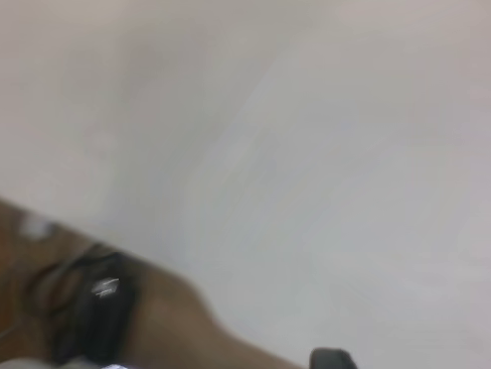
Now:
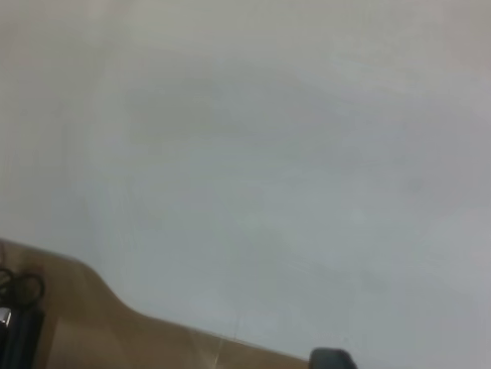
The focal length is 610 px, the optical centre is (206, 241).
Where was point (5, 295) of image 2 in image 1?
[108, 267]
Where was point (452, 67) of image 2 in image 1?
out of view
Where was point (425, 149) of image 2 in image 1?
out of view
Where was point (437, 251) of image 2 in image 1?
out of view
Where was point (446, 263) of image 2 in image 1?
out of view
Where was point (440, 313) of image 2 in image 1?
out of view
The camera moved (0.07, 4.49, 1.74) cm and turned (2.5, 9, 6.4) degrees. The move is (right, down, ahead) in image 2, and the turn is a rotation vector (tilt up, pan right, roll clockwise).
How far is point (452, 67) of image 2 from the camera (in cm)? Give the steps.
Same point in image 1: out of view, so can't triangulate
Depth by eye ~ 43.8 cm
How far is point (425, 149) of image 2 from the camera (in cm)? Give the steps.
Same point in image 1: out of view, so can't triangulate
Depth by eye ~ 42.7 cm
